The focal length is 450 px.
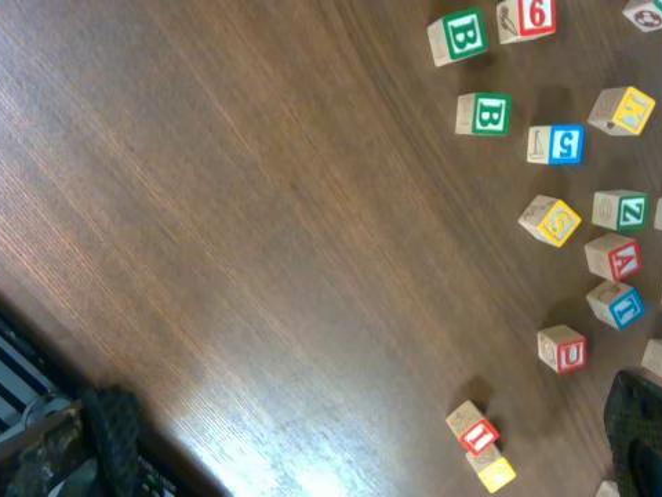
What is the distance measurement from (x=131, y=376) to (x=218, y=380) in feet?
0.23

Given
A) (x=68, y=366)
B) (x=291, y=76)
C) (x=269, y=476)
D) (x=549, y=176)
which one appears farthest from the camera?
(x=269, y=476)

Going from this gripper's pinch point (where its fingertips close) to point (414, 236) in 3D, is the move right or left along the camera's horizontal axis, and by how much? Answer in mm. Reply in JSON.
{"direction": "right", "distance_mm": 66}

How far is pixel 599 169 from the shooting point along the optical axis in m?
0.39

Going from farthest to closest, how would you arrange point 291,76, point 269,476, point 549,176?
point 269,476
point 549,176
point 291,76

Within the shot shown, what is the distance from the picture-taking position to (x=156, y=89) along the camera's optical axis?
1.065 feet

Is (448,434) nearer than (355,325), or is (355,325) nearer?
(355,325)

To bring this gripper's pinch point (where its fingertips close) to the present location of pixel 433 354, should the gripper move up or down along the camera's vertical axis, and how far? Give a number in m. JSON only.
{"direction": "down", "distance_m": 0.063}

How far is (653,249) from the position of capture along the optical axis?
1.367ft

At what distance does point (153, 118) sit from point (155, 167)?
1.39 inches

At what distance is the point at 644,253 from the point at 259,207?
36.9cm

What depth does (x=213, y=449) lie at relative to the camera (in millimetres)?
403

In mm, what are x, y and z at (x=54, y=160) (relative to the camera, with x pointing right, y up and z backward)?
(-195, 62, -326)

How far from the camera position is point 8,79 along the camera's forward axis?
0.31 metres

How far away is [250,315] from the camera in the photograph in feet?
1.23

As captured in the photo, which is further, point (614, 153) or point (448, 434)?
point (448, 434)

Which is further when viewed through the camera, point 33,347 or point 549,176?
point 549,176

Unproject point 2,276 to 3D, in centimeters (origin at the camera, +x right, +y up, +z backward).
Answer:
(-24.0, -2.1, -34.0)

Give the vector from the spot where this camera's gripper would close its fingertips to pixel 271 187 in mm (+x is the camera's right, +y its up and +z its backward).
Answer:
(-51, 82, -257)

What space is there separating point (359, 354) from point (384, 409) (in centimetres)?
6.3

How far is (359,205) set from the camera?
365mm

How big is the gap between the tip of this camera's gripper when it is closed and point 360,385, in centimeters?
32.3

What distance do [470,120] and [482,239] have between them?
0.351 feet

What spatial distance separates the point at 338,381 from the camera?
0.40 meters

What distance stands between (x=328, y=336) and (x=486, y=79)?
9.85 inches

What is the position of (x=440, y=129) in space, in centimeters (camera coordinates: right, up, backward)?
(8.9, 9.7, -36.0)

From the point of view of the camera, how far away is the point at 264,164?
347mm
